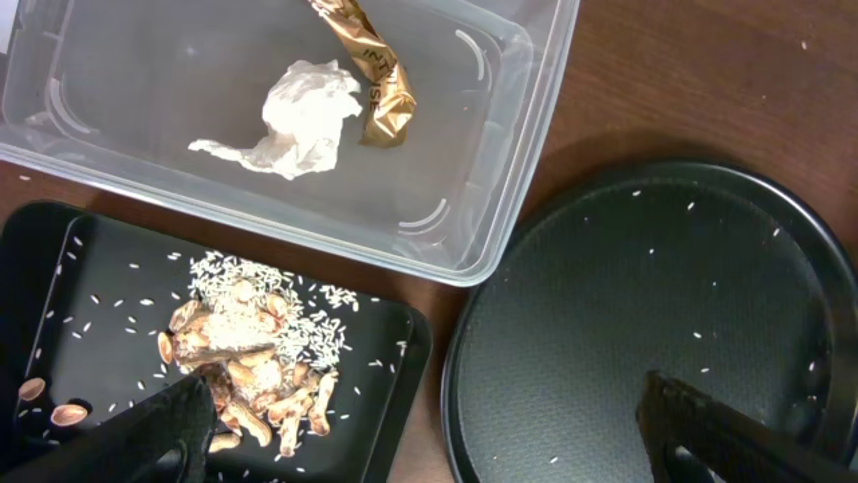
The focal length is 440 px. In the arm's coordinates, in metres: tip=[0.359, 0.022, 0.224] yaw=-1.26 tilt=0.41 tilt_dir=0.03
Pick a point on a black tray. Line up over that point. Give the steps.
Black tray: at (94, 366)
Spot straight below the gripper: (392, 268)
Gap right in the picture: about -0.212 m
Gap up in the picture: about -0.068 m
Picture right, in the arm's axes = (cos(yaw), sin(yaw)) = (cos(-1.26), sin(-1.26)) = (0.306, -0.952)
Picture up, in the arm's axes = (-sin(yaw), cos(yaw)) = (0.952, 0.306)
Move = gap right * picture right + gap up * picture up = -0.212 * (0.306, -0.952) + (-0.068) * (0.952, 0.306) = (-0.130, 0.181) m
Target = tip + move = (0.359, 0.022) + (-0.130, 0.181) = (0.229, 0.203) m
Distance to move = sqrt((-0.130)^2 + 0.181^2) = 0.223 m
Lined up already (within 0.02 m)? 0.223 >= 0.02, so no
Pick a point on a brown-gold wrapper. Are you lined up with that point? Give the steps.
Brown-gold wrapper: at (373, 55)
Spot straight below the gripper: (392, 268)
Gap right in the picture: about -0.014 m
Gap up in the picture: about 0.143 m
Picture right, in the arm's axes = (cos(yaw), sin(yaw)) = (cos(-1.26), sin(-1.26)) = (0.306, -0.952)
Picture up, in the arm's axes = (-sin(yaw), cos(yaw)) = (0.952, 0.306)
Move = gap right * picture right + gap up * picture up = -0.014 * (0.306, -0.952) + 0.143 * (0.952, 0.306) = (0.132, 0.057) m
Target = tip + move = (0.359, 0.022) + (0.132, 0.057) = (0.491, 0.079) m
Distance to move = sqrt(0.132^2 + 0.057^2) = 0.144 m
Lined up (within 0.02 m)? 0.144 >= 0.02, so no
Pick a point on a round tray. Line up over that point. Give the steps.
Round tray: at (675, 273)
Spot straight below the gripper: (392, 268)
Gap right in the picture: about 0.231 m
Gap up in the picture: about -0.005 m
Picture right, in the arm's axes = (cos(yaw), sin(yaw)) = (cos(-1.26), sin(-1.26)) = (0.306, -0.952)
Picture up, in the arm's axes = (-sin(yaw), cos(yaw)) = (0.952, 0.306)
Move = gap right * picture right + gap up * picture up = 0.231 * (0.306, -0.952) + (-0.005) * (0.952, 0.306) = (0.066, -0.221) m
Target = tip + move = (0.359, 0.022) + (0.066, -0.221) = (0.425, -0.199) m
Distance to move = sqrt(0.066^2 + (-0.221)^2) = 0.231 m
Lined up already (within 0.02 m)? 0.231 >= 0.02, so no
